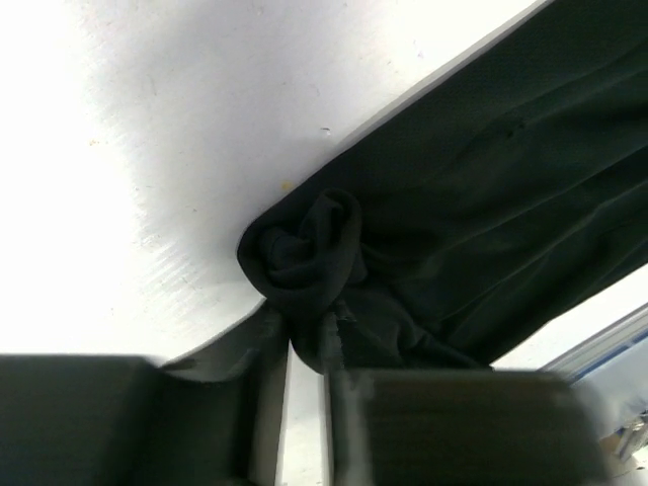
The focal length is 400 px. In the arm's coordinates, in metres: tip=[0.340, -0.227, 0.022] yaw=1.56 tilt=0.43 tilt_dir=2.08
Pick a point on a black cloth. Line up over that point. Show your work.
Black cloth: at (491, 208)
Going straight down, the gripper lands at: (296, 271)
Error right in the picture ≈ 0.081 m
Error up in the picture ≈ 0.019 m
Picture right, in the arm's axes = (cos(yaw), sin(yaw)) = (cos(1.56), sin(1.56)) = (0.011, 1.000)
Picture up, in the arm's axes = (-sin(yaw), cos(yaw)) = (-1.000, 0.011)
Move = error right * picture right + error up * picture up = 0.081 * (0.011, 1.000) + 0.019 * (-1.000, 0.011) = (-0.018, 0.081) m
Target = tip + move = (0.340, -0.227) + (-0.018, 0.081) = (0.322, -0.146) m
Distance to move = sqrt((-0.018)^2 + 0.081^2) = 0.083 m
Already lined up (within 0.02 m)? 0.083 >= 0.02, so no
